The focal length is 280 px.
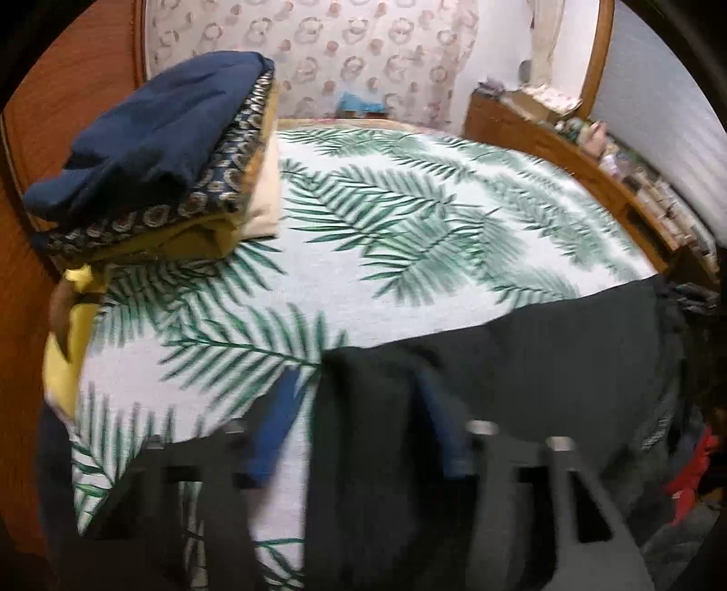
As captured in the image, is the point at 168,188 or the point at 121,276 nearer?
the point at 168,188

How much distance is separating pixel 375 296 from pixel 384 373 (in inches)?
2.14

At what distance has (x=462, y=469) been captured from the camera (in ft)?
0.205

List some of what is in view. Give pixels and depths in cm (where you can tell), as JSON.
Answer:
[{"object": "yellow cloth", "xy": [73, 337]}, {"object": "white palm-leaf cover", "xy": [409, 237], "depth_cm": 20.5}, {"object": "dark grey-black garment", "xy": [545, 364], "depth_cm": 13.8}]

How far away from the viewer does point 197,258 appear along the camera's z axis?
17.0 cm

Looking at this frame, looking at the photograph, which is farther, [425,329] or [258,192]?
[258,192]

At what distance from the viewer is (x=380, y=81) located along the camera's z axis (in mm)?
1541

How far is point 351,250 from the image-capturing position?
18.9 cm

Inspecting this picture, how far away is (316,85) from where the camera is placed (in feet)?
4.969

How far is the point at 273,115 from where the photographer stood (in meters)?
0.233

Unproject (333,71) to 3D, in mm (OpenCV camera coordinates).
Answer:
(-155, -1629, 1447)

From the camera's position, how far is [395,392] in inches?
4.83

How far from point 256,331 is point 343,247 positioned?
0.084m

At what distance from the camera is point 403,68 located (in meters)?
1.469

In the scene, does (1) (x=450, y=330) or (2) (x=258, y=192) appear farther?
(2) (x=258, y=192)

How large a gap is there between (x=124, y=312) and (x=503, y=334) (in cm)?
23.9

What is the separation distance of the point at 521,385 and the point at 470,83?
8.109ft

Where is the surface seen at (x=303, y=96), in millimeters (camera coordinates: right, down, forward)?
(-374, -1483, 1563)
